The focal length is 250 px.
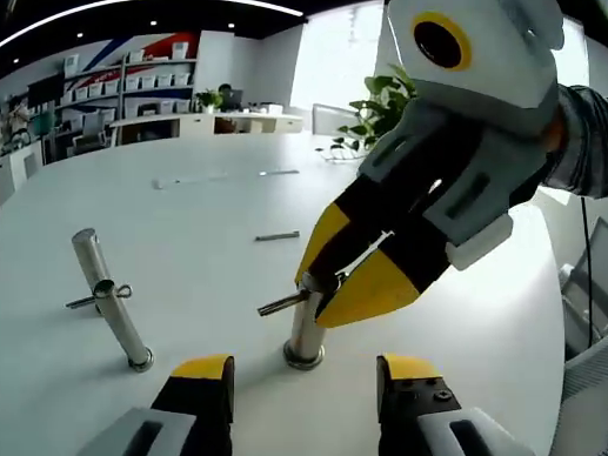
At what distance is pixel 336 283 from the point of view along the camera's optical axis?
120 mm

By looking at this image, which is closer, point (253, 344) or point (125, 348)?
point (125, 348)

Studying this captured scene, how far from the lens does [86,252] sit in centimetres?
11.5

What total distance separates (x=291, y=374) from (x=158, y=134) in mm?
4995

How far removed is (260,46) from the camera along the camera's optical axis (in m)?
4.556

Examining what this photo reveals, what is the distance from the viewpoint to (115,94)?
3148 millimetres

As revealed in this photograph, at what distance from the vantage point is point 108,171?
1.435 ft

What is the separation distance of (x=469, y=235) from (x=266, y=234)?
0.223 m

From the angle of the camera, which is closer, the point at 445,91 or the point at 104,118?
the point at 445,91

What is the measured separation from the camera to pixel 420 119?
117 mm

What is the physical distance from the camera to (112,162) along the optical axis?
0.504 m

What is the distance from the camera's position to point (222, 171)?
0.477 meters

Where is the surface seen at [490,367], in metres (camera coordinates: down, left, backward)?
(0.112, -0.159, -0.140)

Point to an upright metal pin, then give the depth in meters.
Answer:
[306,335], 0.129 meters

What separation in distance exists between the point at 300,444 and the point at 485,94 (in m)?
0.183

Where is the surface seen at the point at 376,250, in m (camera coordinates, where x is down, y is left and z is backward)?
(0.010, -0.031, -0.103)

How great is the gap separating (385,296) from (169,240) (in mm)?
225

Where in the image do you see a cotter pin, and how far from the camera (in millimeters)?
(101,296), 83 millimeters

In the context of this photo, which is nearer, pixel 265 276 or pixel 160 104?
pixel 265 276
